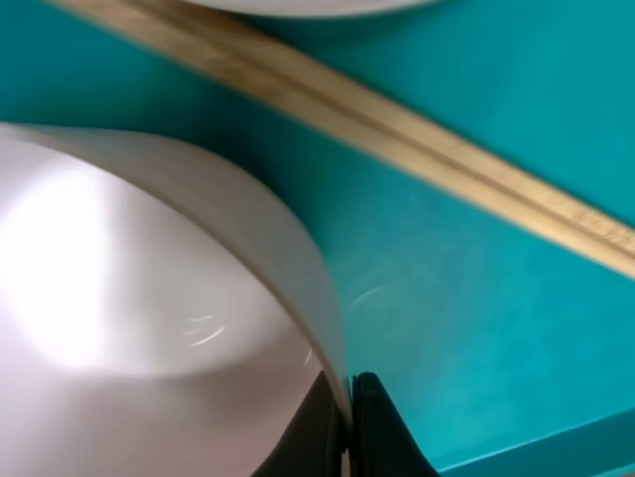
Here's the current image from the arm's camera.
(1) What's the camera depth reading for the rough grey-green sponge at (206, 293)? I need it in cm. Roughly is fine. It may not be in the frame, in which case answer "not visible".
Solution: not visible
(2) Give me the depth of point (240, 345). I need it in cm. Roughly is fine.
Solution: 14 cm
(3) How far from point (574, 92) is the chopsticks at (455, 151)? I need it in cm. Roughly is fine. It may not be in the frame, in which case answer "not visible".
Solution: 4 cm
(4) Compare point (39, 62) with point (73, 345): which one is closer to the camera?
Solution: point (39, 62)
